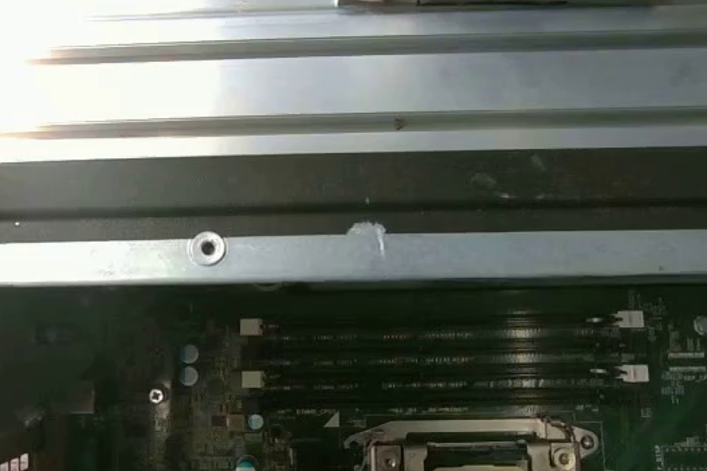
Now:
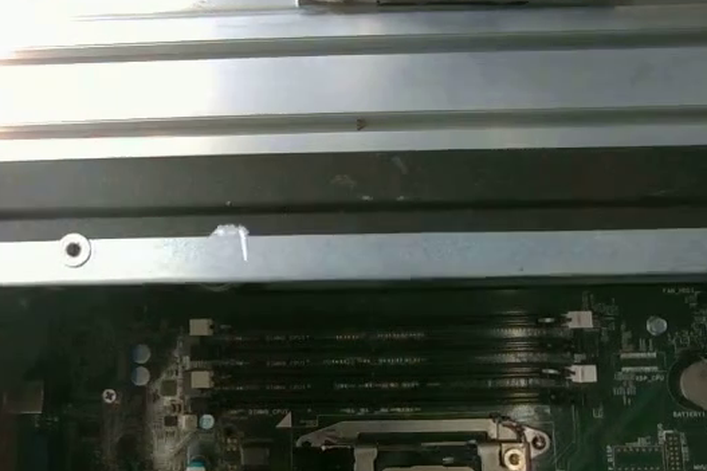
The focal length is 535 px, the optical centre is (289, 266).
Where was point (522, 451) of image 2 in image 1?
[572, 451]
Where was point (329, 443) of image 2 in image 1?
[377, 443]
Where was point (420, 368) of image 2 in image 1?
[468, 368]
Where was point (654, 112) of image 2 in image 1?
[695, 111]
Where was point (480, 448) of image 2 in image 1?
[530, 448]
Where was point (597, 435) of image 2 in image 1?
[646, 435]
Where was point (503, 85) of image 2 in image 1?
[543, 85]
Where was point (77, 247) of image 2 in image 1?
[210, 245]
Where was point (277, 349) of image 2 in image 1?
[324, 349]
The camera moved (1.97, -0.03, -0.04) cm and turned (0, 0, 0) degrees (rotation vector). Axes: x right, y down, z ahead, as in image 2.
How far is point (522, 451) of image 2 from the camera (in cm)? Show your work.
Same point in image 1: (572, 451)
Lens distortion: small
With the camera's turn undone = (572, 451) rotated by (0, 0, 0) degrees = (572, 451)
Disparity in x = 572 − 522 = 50 px
Pixels from centre = 572 − 289 = 283 px
Depth = (focal length × move right − pixels from centre × move ahead) / disparity = (535 × 1.97 − 283 × (-0.04)) / 50 = (1053.95 − (-11.32)) / 50 = 1065.27 / 50 = 21.3 cm
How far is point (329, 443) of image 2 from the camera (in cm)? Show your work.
Same point in image 1: (377, 443)
Lens distortion: small
With the camera's turn undone = (377, 443) rotated by (0, 0, 0) degrees = (377, 443)
Disparity in x = 377 − 329 = 48 px
Pixels from centre = 377 − 289 = 88 px
Depth = (focal length × move right − pixels from centre × move ahead) / disparity = (535 × 1.97 − 88 × (-0.04)) / 48 = (1053.95 − (-3.52)) / 48 = 1057.47 / 48 = 22.0 cm
